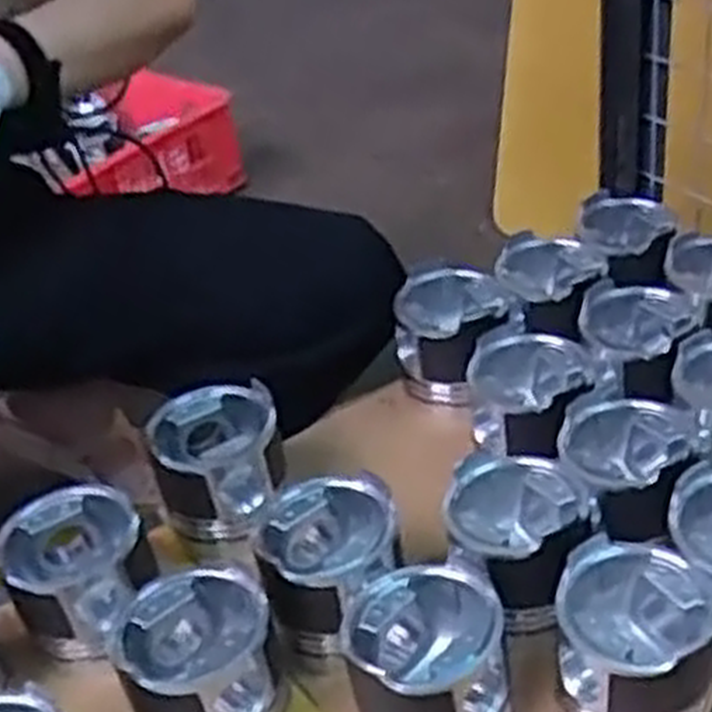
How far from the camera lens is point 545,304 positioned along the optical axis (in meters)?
0.925

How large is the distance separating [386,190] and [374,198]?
0.078ft

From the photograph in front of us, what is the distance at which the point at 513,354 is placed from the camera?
86.9cm

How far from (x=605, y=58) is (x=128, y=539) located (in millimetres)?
597

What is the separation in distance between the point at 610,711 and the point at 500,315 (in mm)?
371

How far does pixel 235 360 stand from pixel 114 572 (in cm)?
28.7

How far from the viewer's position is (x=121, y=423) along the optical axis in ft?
3.959

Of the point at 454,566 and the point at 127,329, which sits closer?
the point at 454,566

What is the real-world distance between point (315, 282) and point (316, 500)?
0.824 ft

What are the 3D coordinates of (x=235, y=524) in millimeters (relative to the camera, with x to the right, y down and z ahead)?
(-91, 129, 838)

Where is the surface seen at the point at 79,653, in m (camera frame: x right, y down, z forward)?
(-0.190, 0.206, 0.767)

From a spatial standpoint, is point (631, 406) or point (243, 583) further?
point (631, 406)

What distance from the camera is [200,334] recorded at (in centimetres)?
99.2

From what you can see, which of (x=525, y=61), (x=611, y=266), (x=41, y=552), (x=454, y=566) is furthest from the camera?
(x=525, y=61)

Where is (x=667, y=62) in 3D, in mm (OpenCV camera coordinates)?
(272, -255, 955)

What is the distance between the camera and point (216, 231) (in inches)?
38.46

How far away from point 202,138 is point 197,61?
406 mm

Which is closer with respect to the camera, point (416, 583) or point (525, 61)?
point (416, 583)

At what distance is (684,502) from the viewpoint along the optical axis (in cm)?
69.5

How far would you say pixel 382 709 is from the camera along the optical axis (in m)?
0.642

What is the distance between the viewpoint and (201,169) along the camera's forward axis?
1.703m

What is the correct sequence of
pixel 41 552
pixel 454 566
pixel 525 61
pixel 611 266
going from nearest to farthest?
pixel 454 566
pixel 41 552
pixel 611 266
pixel 525 61

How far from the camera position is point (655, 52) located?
0.966 metres
